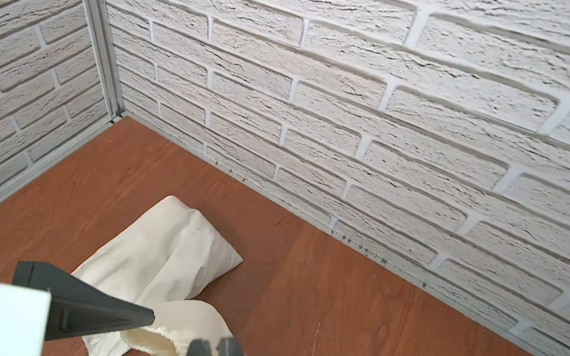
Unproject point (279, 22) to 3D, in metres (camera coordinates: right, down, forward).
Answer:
(-0.013, -0.225, 0.528)

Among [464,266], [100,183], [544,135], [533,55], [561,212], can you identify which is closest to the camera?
[533,55]

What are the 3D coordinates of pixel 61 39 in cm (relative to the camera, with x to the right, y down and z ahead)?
(-47.3, -27.4, 63.8)

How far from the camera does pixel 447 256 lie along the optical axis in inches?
24.90

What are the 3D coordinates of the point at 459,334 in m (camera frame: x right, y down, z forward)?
(0.264, 0.229, 0.616)

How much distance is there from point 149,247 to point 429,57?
0.464 metres

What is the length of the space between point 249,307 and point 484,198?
37.8 cm

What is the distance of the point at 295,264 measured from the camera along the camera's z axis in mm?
640

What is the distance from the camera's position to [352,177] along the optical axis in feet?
2.069

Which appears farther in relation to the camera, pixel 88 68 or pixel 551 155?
pixel 88 68

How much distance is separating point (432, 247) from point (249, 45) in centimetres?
44.2

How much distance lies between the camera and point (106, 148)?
74.2 centimetres

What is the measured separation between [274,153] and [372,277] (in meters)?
0.272

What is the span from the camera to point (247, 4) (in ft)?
1.745

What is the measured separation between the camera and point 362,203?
2.140ft

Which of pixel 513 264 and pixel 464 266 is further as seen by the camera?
pixel 464 266

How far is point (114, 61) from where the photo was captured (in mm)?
759

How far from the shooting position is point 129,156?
2.415ft

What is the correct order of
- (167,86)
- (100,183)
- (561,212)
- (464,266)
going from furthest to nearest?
1. (167,86)
2. (100,183)
3. (464,266)
4. (561,212)

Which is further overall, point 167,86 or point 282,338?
point 167,86

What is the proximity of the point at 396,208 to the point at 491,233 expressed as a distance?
128mm

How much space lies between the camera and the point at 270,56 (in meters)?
0.569

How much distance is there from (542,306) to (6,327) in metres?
0.696
